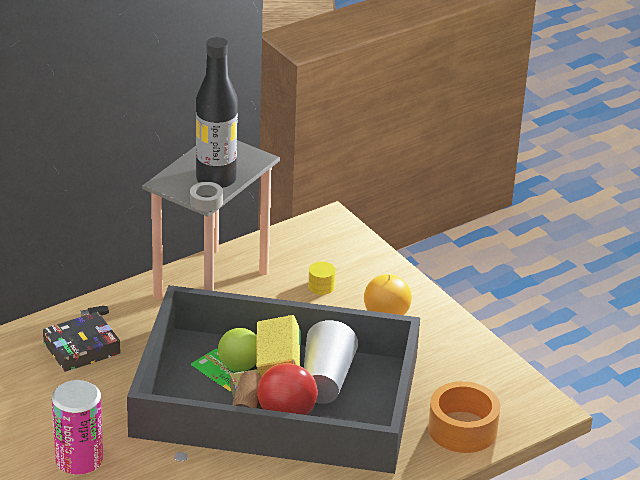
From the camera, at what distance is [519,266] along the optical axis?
4278mm

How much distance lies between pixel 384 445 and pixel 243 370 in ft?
0.91

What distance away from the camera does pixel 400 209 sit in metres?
4.24

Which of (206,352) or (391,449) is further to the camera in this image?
(206,352)

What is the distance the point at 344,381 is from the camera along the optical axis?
281.2 cm

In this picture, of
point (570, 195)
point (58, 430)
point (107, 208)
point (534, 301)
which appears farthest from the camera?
point (570, 195)

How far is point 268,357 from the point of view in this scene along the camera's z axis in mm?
2742

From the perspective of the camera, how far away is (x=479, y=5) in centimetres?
405.3

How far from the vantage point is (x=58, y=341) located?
2822 millimetres

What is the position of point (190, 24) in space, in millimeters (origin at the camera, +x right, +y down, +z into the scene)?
(-213, -354, 3145)

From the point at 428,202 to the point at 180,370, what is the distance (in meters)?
1.56

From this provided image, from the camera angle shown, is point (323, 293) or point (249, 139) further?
point (249, 139)

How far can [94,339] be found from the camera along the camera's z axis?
2.83 meters

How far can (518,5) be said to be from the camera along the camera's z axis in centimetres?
412.0

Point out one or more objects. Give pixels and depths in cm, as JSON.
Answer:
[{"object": "cylinder", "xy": [321, 278], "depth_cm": 296.4}]

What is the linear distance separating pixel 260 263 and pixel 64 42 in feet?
1.52

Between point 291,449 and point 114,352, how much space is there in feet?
1.12

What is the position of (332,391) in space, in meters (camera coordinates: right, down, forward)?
(0.018, 0.216, 2.736)
